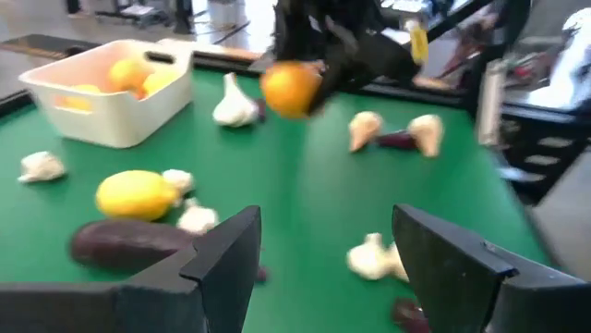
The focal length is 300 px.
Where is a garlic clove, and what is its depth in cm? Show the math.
Position in the image: (426, 126)
Edges: (420, 117), (438, 152)
Span in pixels = sqrt((438 - 420)**2 + (152 - 117)**2) = 39 px
Actual span ~ 6.2 cm
Distance = focal length * actual span / span in pixels = 300 * 6.2 / 39 = 47.7 cm
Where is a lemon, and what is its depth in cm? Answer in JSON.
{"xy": [136, 195], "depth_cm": 29.0}
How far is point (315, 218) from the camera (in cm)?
34.3
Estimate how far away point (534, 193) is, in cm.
67.6
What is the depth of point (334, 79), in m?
0.250
